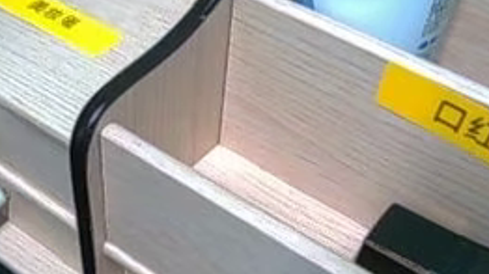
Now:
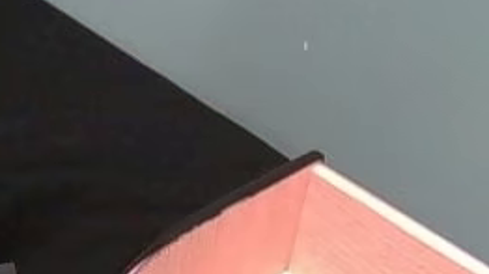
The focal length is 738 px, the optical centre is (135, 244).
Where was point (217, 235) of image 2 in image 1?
out of view
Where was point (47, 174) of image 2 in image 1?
out of view
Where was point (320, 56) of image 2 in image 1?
out of view
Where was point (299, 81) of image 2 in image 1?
out of view
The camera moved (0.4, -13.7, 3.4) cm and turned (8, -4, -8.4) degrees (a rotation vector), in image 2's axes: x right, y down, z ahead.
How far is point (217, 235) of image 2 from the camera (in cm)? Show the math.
Match in image 1: out of view, so can't triangulate
Depth by eye ~ 25.1 cm
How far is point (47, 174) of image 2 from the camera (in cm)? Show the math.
Match in image 1: out of view, so can't triangulate
Depth by eye ~ 48.3 cm
